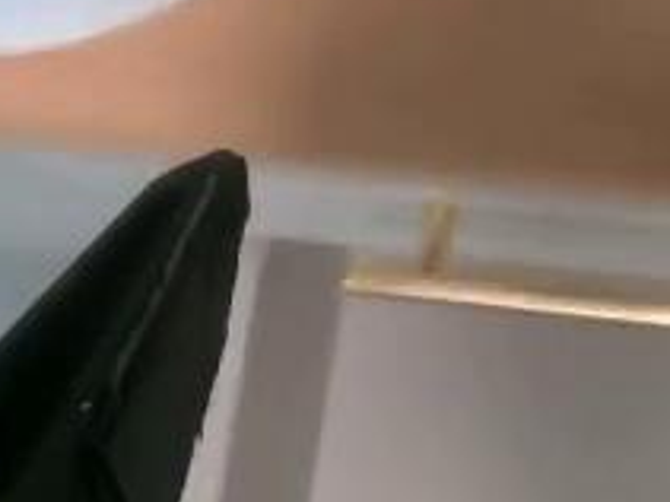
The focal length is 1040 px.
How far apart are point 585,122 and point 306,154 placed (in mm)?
64

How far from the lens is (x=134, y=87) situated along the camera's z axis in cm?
25.9

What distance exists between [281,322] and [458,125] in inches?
12.53

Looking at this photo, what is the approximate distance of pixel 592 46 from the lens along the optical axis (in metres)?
0.23

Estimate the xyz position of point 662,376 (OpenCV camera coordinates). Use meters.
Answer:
(0.190, 0.074, 0.587)

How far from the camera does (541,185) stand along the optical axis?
0.23 metres

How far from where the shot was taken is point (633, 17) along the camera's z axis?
232 mm

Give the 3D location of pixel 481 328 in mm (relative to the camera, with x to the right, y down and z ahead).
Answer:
(89, 47, 625)

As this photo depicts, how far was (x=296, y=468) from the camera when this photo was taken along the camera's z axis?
0.60 m

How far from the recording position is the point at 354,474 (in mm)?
630

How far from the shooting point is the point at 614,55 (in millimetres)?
232

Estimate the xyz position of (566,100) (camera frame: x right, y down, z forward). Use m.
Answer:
(0.053, -0.035, 0.233)

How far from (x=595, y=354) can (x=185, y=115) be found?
1.328 feet

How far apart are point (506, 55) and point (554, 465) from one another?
0.41m

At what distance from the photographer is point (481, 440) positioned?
61.2 cm

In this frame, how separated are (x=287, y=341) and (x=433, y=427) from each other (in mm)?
117

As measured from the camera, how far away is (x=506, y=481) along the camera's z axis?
604 millimetres
